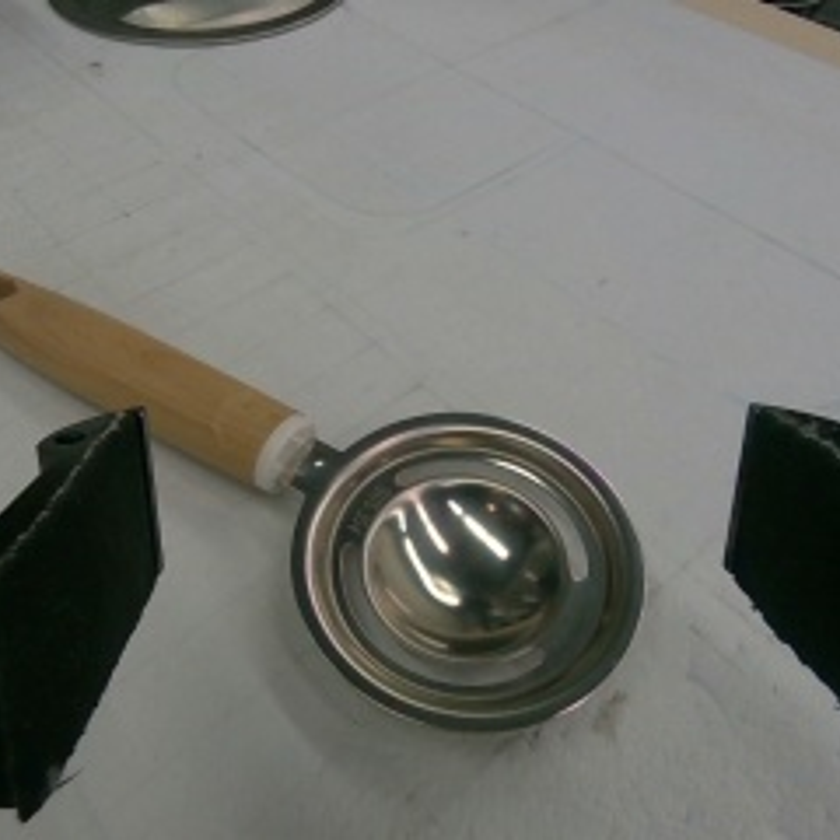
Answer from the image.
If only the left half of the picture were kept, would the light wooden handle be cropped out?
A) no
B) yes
A)

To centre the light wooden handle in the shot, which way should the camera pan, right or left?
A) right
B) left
B)

